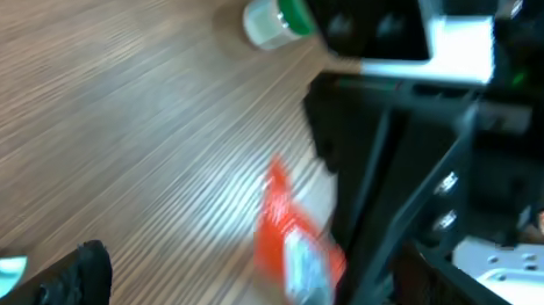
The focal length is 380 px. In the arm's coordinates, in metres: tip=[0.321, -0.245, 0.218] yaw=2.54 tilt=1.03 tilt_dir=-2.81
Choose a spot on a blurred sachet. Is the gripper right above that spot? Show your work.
Blurred sachet: pixel (296, 251)
Going straight down, the gripper lands at: (7, 246)
Offset right in the picture ≈ 0.012 m
Offset up in the picture ≈ 0.002 m
Picture right, in the arm's axes = (cos(yaw), sin(yaw)) = (cos(2.54), sin(2.54)) = (-0.824, 0.566)
Picture up, in the arm's axes = (-sin(yaw), cos(yaw)) = (-0.566, -0.824)
Move = offset right × picture right + offset up × picture up = 0.012 × (-0.824, 0.566) + 0.002 × (-0.566, -0.824) = (-0.011, 0.005) m
New position = tip + move = (0.321, -0.245) + (-0.011, 0.005) = (0.310, -0.240) m
Length of the move = √((-0.011)² + 0.005²) = 0.012 m
Lined up (within 0.02 m)? 0.012 < 0.02, so yes
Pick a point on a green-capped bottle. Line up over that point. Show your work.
Green-capped bottle: pixel (273, 14)
Going straight down, the gripper lands at: (7, 246)
Offset right in the picture ≈ 0.213 m
Offset up in the picture ≈ 0.259 m
Picture right, in the arm's axes = (cos(yaw), sin(yaw)) = (cos(2.54), sin(2.54)) = (-0.824, 0.566)
Picture up, in the arm's axes = (-sin(yaw), cos(yaw)) = (-0.566, -0.824)
Move = offset right × picture right + offset up × picture up = 0.213 × (-0.824, 0.566) + 0.259 × (-0.566, -0.824) = (-0.322, -0.093) m
New position = tip + move = (0.321, -0.245) + (-0.322, -0.093) = (-0.001, -0.338) m
Length of the move = √((-0.322)² + (-0.093)²) = 0.335 m
Lined up already (within 0.02 m)? 0.335 ≥ 0.02, so no
